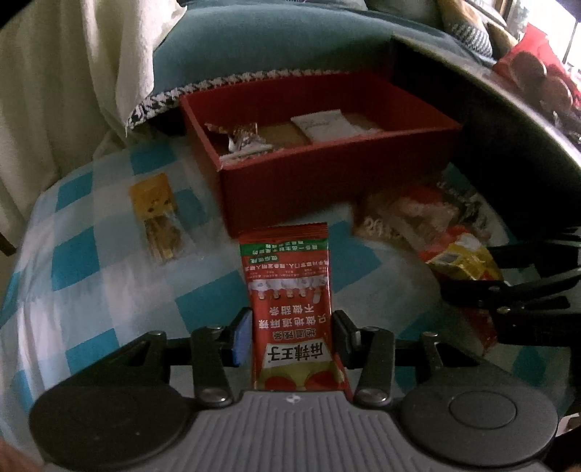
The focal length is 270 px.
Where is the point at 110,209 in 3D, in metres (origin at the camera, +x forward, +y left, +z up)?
(0.227, 0.182, 0.042)

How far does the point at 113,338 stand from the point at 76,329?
0.127 feet

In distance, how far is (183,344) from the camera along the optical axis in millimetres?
91

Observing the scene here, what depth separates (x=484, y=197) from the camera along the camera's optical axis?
301mm

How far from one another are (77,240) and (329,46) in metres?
0.385

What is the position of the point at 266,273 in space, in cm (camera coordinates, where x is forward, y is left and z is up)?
(15.8, 1.4, -1.3)

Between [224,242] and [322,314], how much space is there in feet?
0.364

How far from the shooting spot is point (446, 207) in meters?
0.229

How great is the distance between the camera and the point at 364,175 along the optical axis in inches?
9.16

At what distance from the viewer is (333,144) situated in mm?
187

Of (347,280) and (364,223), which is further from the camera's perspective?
(364,223)

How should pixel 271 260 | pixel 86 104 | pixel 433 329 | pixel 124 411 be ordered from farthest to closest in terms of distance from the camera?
pixel 86 104
pixel 433 329
pixel 271 260
pixel 124 411

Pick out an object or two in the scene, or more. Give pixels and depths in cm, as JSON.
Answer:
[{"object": "red snack packet", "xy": [291, 291], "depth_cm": 15.3}]

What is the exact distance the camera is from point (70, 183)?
246mm

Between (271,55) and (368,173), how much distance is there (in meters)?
0.201

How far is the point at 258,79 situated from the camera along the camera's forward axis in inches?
11.36

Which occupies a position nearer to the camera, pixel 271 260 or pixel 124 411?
pixel 124 411

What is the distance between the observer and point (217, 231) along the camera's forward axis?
8.87 inches
